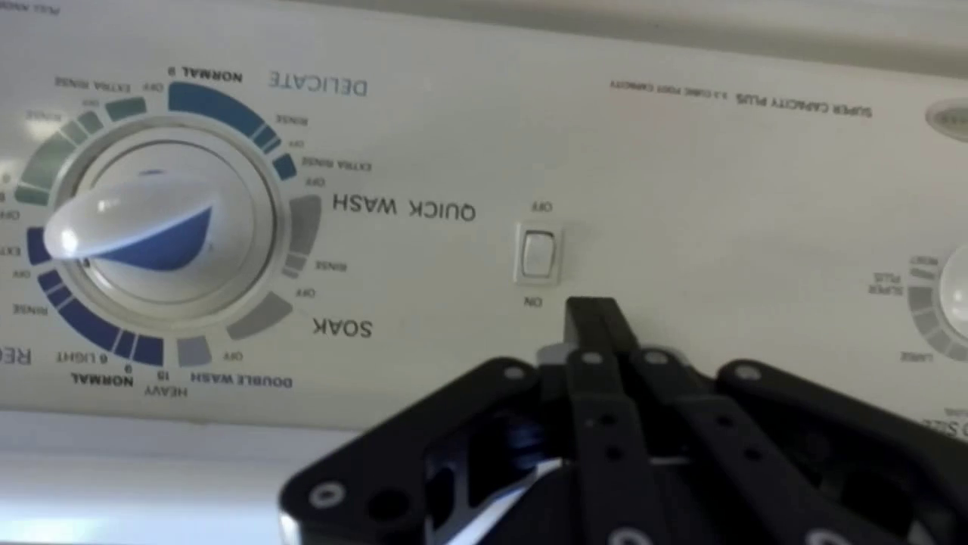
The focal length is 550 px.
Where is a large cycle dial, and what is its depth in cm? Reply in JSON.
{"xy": [162, 223], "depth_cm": 15.1}
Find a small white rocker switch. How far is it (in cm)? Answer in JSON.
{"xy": [538, 253], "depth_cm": 18.7}
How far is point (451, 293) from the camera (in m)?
0.186
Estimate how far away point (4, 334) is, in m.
0.177
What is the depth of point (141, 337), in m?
0.180
